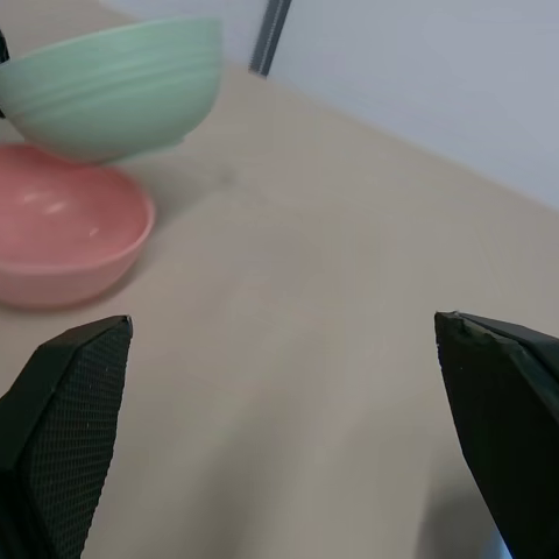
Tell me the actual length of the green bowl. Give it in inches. 4.9 inches
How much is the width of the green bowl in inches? 2.7 inches
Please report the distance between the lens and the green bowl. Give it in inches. 9.2 inches
